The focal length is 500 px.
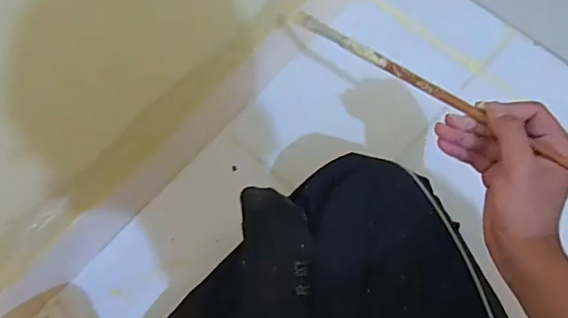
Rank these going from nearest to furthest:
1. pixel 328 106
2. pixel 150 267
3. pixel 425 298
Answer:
pixel 425 298 < pixel 150 267 < pixel 328 106

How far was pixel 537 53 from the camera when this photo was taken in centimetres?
70.1

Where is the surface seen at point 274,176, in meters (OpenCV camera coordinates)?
(-0.013, 0.023, 0.670)

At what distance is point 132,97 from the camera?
0.496 meters

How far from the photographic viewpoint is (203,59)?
20.70 inches

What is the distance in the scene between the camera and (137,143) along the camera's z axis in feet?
1.746

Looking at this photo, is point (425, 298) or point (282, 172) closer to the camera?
point (425, 298)

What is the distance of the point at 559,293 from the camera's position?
377 mm

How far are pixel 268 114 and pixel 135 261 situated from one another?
0.262 metres

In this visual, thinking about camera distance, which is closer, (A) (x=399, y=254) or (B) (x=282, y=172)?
(A) (x=399, y=254)

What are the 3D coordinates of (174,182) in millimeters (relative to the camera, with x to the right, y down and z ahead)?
(-145, 31, 660)

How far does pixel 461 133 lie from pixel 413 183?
107mm

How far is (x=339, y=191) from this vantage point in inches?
20.22

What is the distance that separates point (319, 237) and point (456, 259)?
0.132 metres

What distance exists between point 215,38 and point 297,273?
256mm

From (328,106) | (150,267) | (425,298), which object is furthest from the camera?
(328,106)

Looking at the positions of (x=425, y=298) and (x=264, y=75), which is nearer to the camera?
(x=425, y=298)

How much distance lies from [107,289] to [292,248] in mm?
277

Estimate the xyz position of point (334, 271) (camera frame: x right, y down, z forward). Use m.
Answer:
(0.048, 0.107, 0.472)

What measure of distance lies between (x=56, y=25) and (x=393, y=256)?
37.6cm

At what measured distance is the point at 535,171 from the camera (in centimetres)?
37.7

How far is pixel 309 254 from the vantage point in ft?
1.567

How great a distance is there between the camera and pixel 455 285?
0.462 metres
